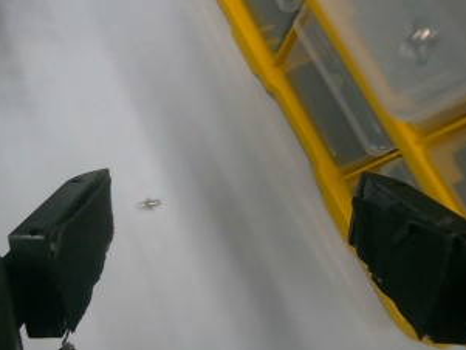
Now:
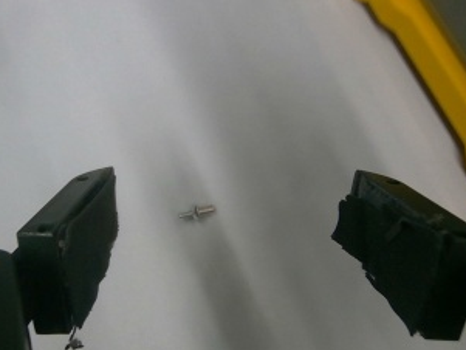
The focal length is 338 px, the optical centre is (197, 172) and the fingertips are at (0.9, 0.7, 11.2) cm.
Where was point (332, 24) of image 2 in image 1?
[238, 89]
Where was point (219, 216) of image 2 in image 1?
[164, 207]
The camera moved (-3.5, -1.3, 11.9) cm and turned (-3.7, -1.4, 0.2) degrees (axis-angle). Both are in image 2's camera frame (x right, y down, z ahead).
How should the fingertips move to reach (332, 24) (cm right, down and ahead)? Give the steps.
Same point in image 1: (238, 89)
Lens distortion: small
Corrected for the turn = (238, 89) rotated by (3.7, 1.4, -0.2) degrees = (247, 65)
Disparity in x = 247 - 332 = -85 px
Pixels from centre = 247 - 197 = 50 px
Depth = (focal length * move right - pixels from centre * move ahead) / disparity = (338 * (-3.5) - 50 * 11.9) / (-85) = (-1183 - 595) / (-85) = -1778 / (-85) = 20.9 cm
Right of the camera ~ 8.4 cm
Down from the camera ~ -9.3 cm
Offset = (right, down, depth) - fingertips = (8.4, -9.3, 20.9) - (0.9, 0.7, 11.2) = (7.5, -10.0, 9.7) cm
If I closed now, would that point be between the fingertips? no
